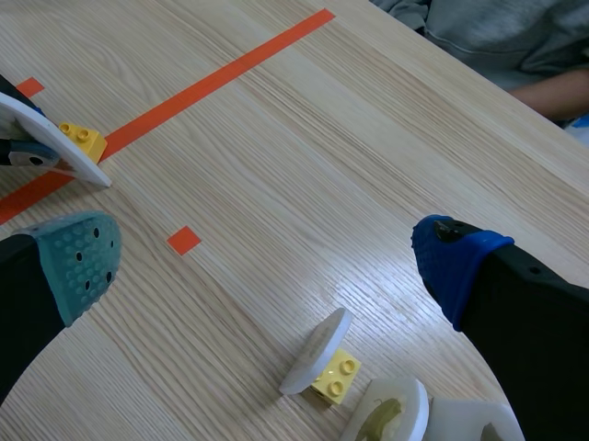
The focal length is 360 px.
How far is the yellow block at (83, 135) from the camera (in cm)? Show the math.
True size ~ 3.6 cm
Edges: (69, 123), (102, 152)
Size in pixels = sqrt((102 - 69)**2 + (152 - 123)**2) = 44 px
Depth = focal length * true size / size in pixels = 360 * 3.6 / 44 = 29.5 cm
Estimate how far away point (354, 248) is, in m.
0.310
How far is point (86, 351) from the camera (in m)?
0.244
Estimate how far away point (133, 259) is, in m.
0.277
